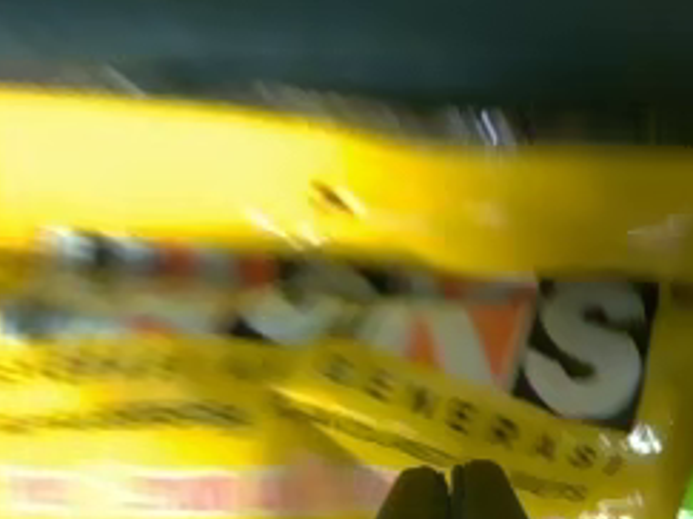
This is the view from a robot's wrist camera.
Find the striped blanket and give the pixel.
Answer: Not in frame
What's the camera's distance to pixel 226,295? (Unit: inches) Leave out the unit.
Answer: 5.7
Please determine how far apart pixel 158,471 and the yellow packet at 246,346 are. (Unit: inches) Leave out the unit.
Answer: 0.9
